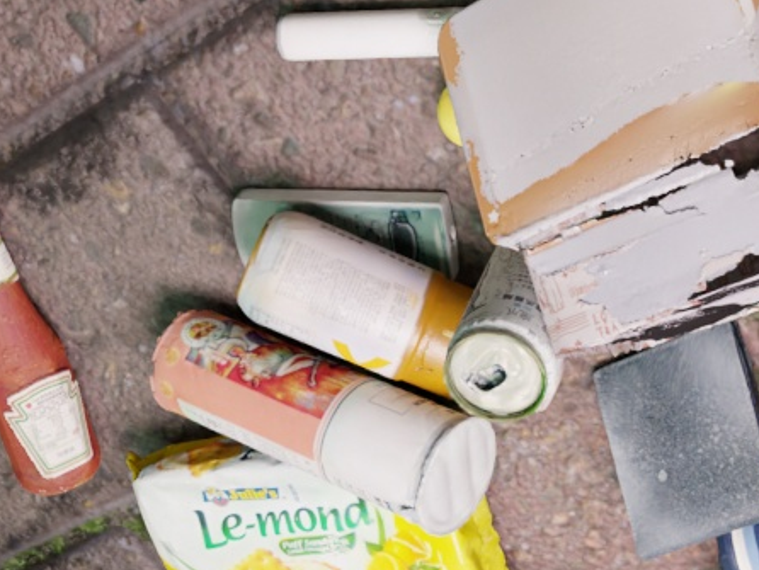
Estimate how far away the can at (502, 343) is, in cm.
84.7
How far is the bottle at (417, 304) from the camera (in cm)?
89.6
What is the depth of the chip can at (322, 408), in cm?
92.5
